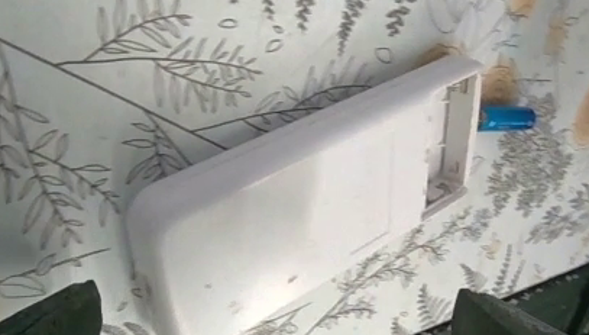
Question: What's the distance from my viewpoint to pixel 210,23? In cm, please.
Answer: About 15.5 cm.

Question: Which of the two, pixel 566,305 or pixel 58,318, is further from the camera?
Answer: Pixel 566,305.

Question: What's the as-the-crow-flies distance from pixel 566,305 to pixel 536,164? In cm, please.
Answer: About 16.6 cm.

